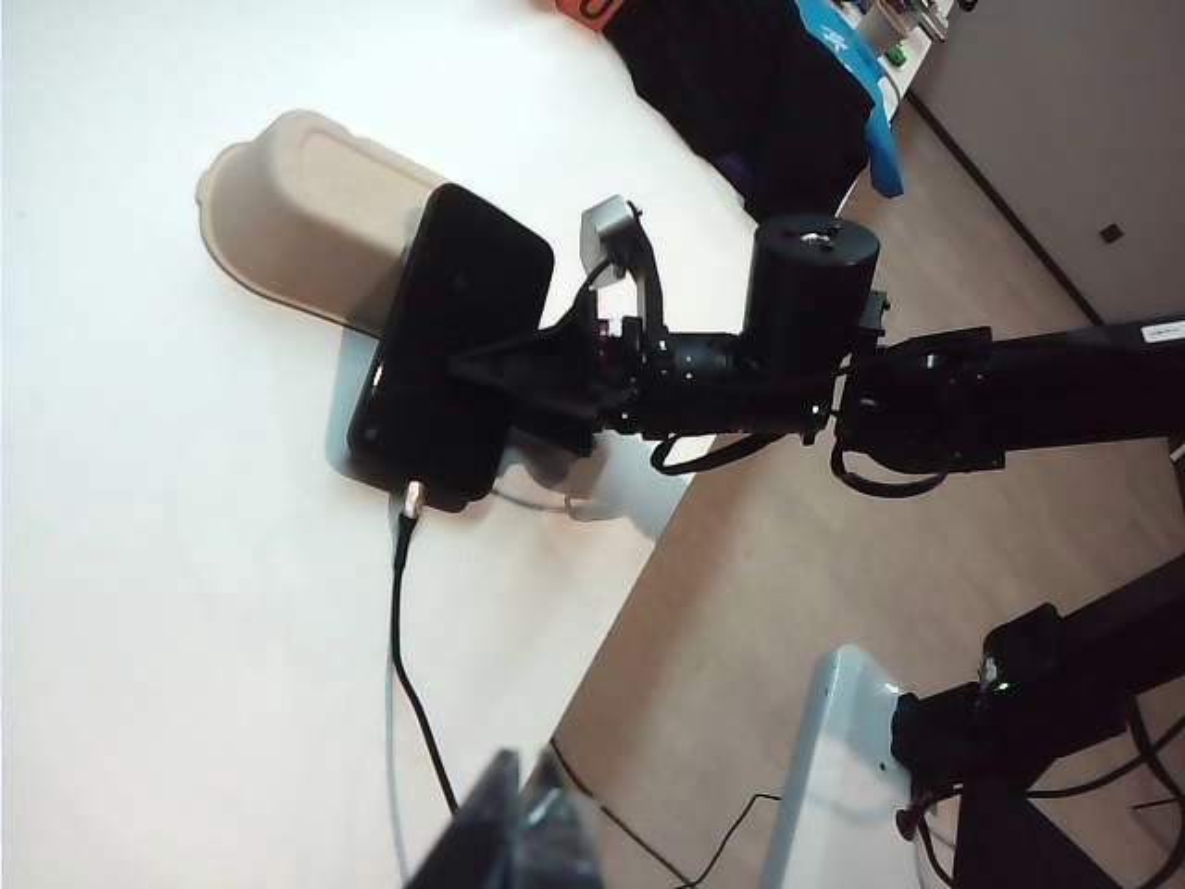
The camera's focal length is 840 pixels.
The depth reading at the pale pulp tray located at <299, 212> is 41.9 cm.
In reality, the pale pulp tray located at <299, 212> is 11.5 cm wide.
